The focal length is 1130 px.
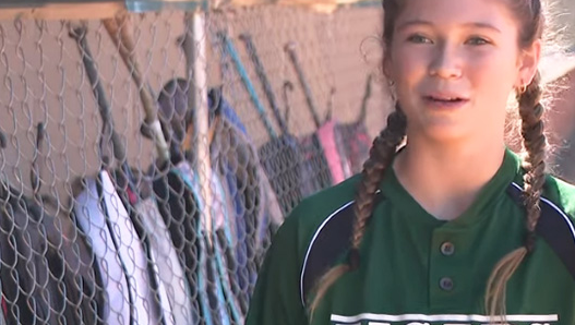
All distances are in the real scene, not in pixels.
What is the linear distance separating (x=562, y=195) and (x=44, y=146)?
95.4 inches

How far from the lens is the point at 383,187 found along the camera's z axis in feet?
6.48

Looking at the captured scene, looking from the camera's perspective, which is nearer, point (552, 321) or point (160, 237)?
point (552, 321)

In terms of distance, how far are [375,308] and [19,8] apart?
1108 mm

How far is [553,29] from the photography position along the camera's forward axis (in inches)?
94.9

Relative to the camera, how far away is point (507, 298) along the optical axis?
71.3 inches

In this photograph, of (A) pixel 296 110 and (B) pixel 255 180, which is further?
(A) pixel 296 110

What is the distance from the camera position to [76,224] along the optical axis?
311cm

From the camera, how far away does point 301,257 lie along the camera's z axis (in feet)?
6.38

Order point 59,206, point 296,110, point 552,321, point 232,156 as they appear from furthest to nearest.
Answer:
1. point 296,110
2. point 232,156
3. point 59,206
4. point 552,321

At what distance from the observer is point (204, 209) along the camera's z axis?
3545 millimetres

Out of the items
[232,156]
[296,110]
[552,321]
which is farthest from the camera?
[296,110]

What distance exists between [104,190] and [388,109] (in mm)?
3780

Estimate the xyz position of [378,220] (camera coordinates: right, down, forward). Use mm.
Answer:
(155, 100, 1927)

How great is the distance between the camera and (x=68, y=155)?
14.4 feet

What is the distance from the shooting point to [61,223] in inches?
129

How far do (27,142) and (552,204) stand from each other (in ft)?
9.04

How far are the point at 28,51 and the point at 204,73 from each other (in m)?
1.18

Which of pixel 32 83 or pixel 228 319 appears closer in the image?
pixel 228 319

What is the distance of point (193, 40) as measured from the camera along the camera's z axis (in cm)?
343

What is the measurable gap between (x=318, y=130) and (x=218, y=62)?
68 cm

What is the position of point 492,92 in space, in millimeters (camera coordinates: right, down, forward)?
(348, -119, 1904)

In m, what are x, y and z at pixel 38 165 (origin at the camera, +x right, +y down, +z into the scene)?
(-0.85, 0.01, 3.87)
